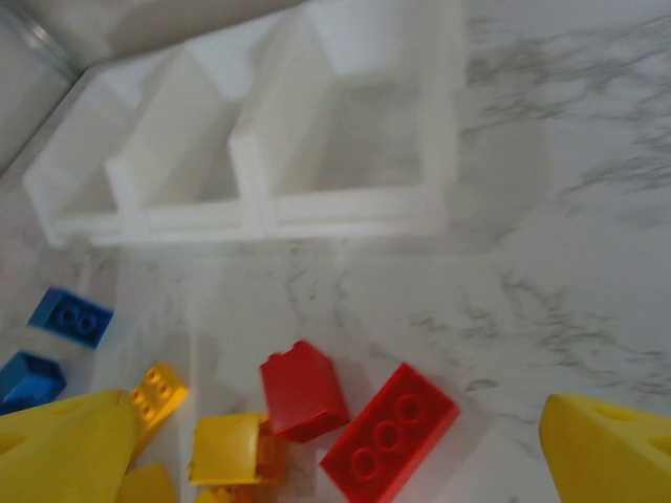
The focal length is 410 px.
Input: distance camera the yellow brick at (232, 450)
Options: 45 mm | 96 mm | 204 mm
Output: 204 mm
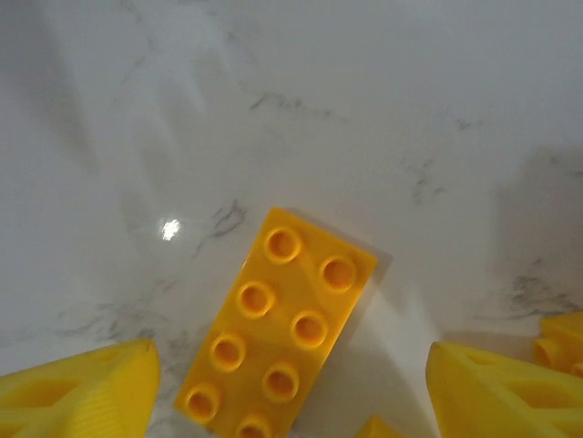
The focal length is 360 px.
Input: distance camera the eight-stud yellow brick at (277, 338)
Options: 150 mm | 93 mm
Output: 93 mm
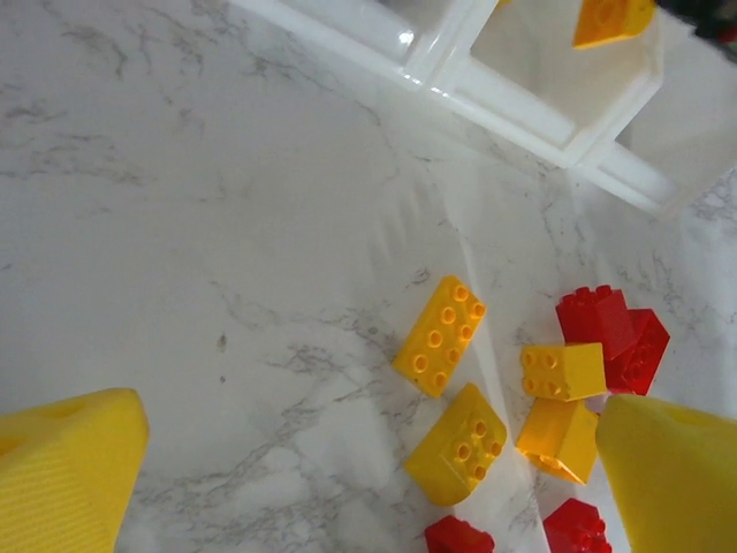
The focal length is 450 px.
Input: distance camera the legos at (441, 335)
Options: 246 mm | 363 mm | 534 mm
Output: 246 mm
